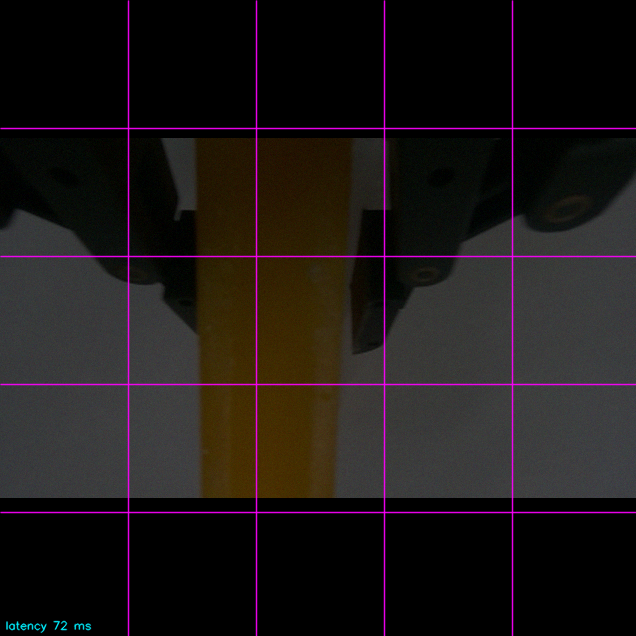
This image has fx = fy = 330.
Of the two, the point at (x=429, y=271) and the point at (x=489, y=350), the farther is the point at (x=489, y=350).
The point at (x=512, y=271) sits 12.4 cm from the camera.
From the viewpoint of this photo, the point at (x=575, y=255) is 12.2 cm away.
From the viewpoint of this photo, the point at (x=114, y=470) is 14.8 cm away.
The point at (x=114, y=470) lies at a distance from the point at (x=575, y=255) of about 21.3 cm.
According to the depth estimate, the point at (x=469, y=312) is 12.8 cm from the camera.
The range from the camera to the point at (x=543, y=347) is 12.8 cm.
